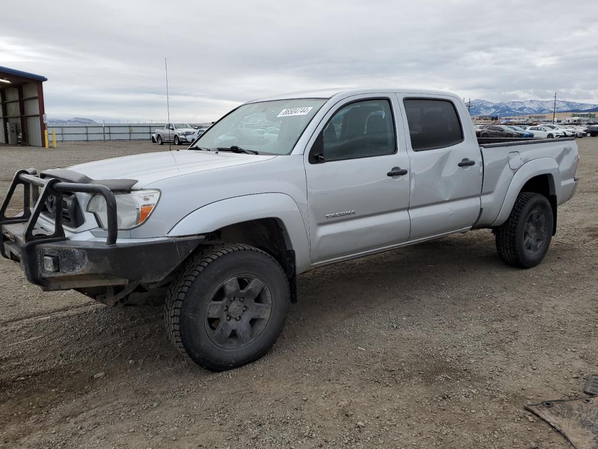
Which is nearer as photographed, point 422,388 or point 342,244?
point 422,388

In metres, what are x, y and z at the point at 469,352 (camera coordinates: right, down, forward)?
(1.22, 0.92, 3.77)

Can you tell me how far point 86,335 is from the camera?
410cm

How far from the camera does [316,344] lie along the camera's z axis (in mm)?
3938

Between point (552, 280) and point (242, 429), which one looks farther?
point (552, 280)

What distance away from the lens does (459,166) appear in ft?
15.8

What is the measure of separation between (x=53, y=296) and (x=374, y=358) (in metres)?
3.13

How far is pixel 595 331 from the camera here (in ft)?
13.5

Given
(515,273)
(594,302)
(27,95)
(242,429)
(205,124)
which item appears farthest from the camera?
(205,124)

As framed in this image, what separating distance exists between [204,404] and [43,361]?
1349mm

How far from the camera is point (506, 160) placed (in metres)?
5.31

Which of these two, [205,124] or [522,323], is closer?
[522,323]

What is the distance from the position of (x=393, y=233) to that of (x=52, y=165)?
17632 mm

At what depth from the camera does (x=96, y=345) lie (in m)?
3.94

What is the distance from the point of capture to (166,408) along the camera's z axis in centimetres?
309

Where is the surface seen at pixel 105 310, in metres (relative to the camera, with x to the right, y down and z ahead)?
(-1.70, 0.76, 4.61)

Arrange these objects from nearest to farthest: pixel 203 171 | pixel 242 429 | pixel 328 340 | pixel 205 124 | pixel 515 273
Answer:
pixel 242 429 → pixel 203 171 → pixel 328 340 → pixel 515 273 → pixel 205 124

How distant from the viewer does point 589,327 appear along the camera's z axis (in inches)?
165

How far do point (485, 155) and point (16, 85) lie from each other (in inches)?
1541

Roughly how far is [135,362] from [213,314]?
0.79 metres

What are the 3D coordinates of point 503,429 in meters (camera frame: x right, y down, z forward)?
(1.10, 1.11, 2.83)

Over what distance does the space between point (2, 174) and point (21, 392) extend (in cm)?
1427

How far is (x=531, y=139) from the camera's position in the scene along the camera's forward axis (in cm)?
560
